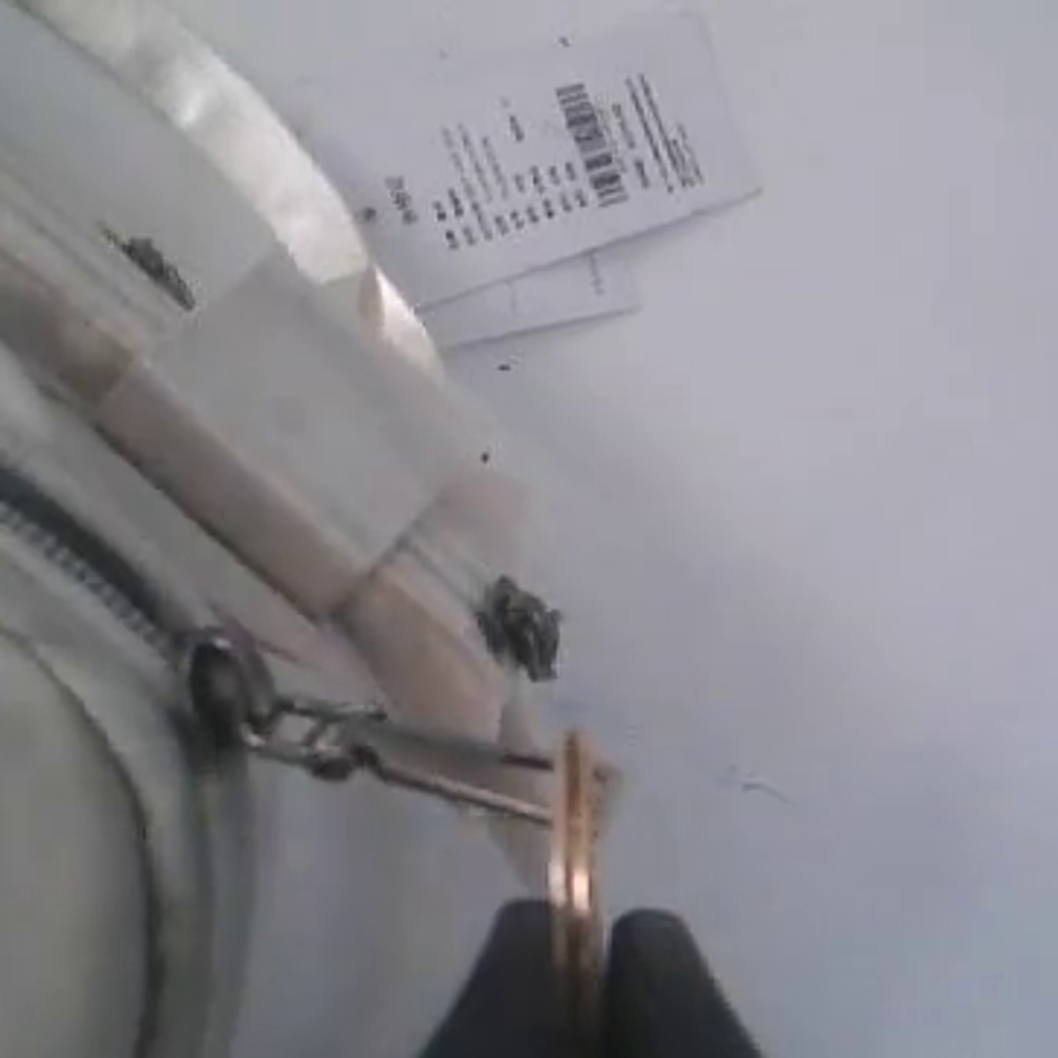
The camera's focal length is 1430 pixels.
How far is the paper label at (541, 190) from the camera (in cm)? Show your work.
Real size ≈ 4.9 cm
Edges: (497, 60), (565, 261)
Apparent size = √((565 - 497)² + (261 - 60)²) = 212 px
Depth = focal length · real size / apparent size = 1430 · 4.9 / 212 = 33.1 cm
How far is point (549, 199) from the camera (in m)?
0.345
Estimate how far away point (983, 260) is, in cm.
38.1
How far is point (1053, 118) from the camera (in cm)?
38.8
